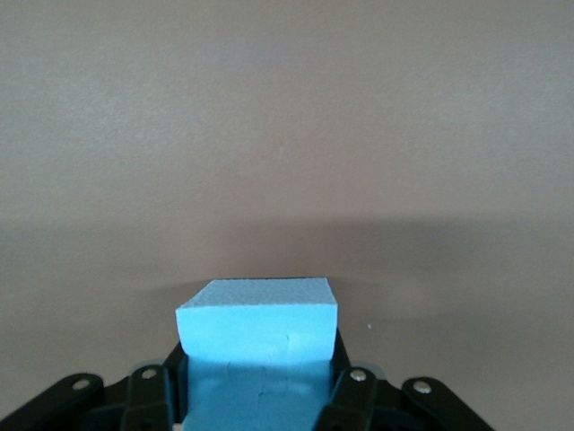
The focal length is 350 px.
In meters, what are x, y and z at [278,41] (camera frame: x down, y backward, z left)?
(-0.089, -0.176, 0.006)

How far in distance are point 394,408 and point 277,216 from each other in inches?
4.19

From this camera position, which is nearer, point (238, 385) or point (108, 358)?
point (238, 385)

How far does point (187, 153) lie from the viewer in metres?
0.18

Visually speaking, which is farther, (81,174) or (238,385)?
(81,174)

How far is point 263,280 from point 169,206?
6.3cm

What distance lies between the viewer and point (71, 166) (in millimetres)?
179

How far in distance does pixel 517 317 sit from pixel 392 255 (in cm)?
8.3

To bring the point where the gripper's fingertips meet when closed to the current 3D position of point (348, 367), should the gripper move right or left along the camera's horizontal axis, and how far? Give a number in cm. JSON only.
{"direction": "right", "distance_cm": 3.1}

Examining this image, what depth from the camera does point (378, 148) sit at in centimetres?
18.4

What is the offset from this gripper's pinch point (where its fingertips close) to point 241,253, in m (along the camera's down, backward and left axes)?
(-0.040, -0.024, 0.015)

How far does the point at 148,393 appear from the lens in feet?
0.34

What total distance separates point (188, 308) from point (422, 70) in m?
0.16

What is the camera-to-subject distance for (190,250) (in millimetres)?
186

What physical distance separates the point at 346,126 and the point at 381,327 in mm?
112

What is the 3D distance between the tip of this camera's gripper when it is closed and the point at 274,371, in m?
0.03

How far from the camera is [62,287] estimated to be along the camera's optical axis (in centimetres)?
18.6

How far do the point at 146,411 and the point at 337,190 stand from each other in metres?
0.13

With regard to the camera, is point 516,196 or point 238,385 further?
point 516,196

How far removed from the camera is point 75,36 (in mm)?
172

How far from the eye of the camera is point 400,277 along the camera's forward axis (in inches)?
7.55

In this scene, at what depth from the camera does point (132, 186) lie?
0.595 ft

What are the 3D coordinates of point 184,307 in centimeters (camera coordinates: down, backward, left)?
(3.4, -12.9, 3.9)

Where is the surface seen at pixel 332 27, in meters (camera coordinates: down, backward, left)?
(-0.097, -0.176, -0.022)

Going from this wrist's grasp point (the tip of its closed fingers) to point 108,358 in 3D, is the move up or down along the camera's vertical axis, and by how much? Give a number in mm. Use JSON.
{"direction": "down", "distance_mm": 19}
